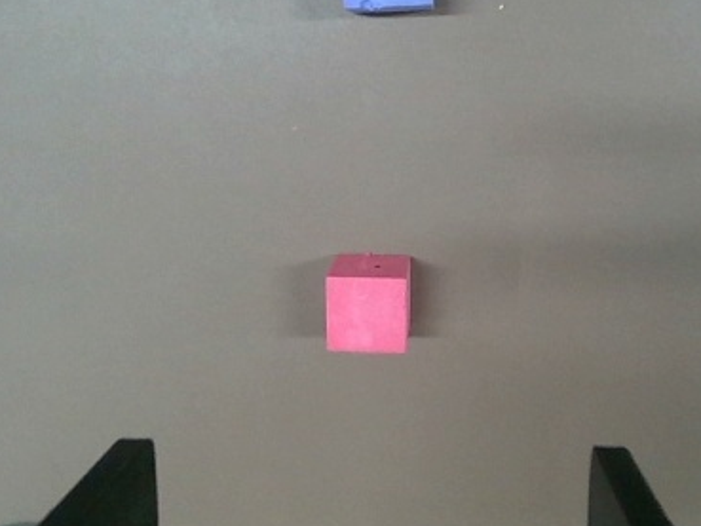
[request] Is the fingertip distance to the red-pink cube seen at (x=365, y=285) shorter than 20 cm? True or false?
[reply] false
